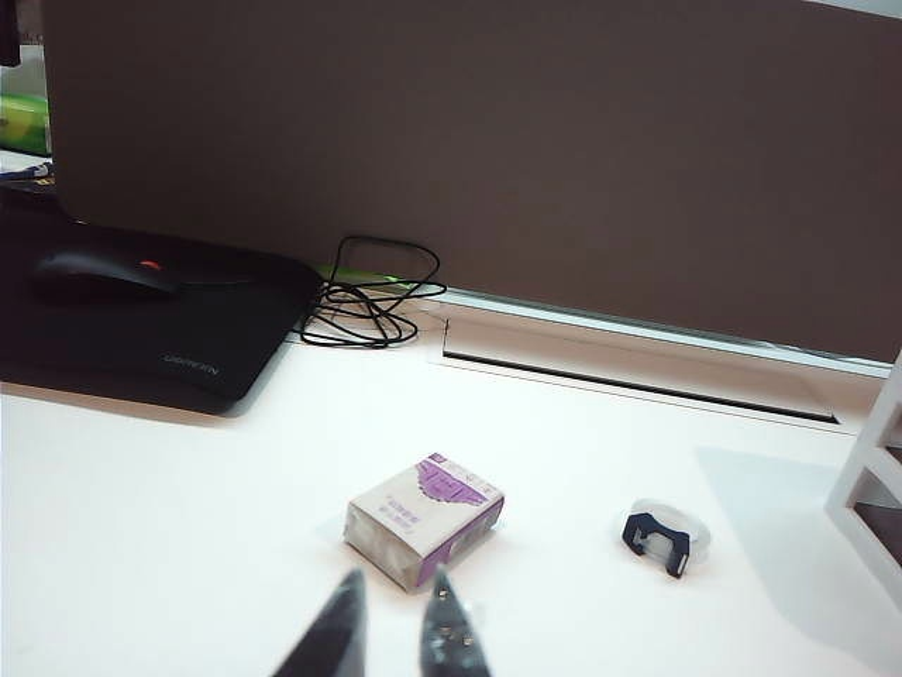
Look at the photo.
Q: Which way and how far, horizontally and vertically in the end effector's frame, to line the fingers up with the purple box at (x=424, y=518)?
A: 0.013 m to the left, 0.168 m down
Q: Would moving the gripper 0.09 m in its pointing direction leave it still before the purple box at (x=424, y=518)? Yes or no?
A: yes
